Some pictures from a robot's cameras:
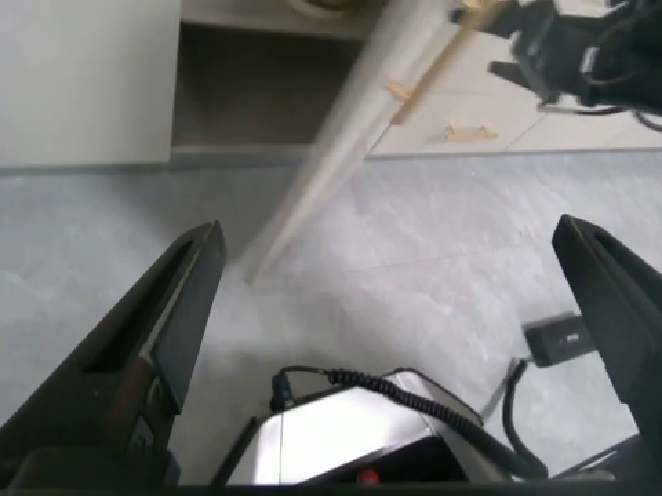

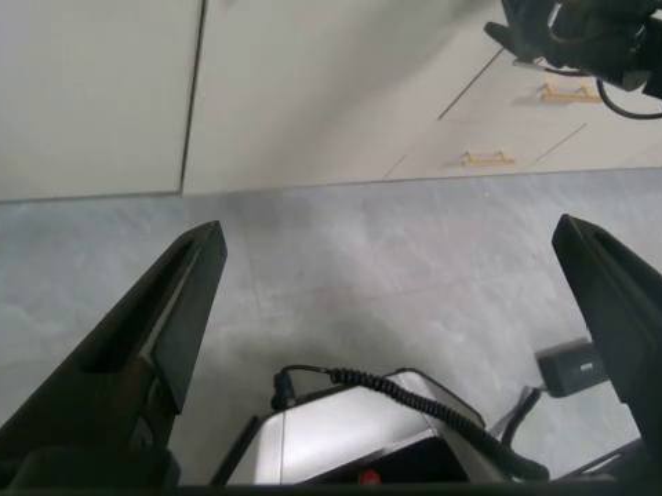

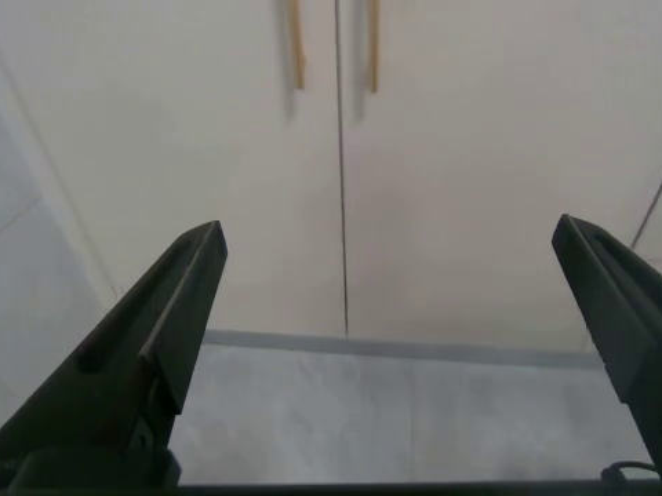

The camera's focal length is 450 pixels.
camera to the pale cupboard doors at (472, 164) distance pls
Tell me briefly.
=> 53 centimetres, roughly.
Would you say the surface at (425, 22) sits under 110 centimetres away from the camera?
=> yes
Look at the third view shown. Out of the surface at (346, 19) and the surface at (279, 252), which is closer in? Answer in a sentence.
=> I'd say the surface at (346, 19).
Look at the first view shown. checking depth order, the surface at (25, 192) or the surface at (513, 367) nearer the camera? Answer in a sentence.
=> The closer one is the surface at (25, 192).
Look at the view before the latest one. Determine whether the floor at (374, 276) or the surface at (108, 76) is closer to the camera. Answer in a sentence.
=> The surface at (108, 76) is nearer.
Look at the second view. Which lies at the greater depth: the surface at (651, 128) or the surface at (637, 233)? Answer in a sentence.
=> The surface at (637, 233) is more distant.
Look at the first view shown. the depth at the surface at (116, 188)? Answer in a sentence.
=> Its depth is about 83 centimetres.
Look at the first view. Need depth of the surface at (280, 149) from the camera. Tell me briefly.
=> Around 83 centimetres.
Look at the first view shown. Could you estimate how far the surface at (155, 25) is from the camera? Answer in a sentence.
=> Its depth is about 52 centimetres.
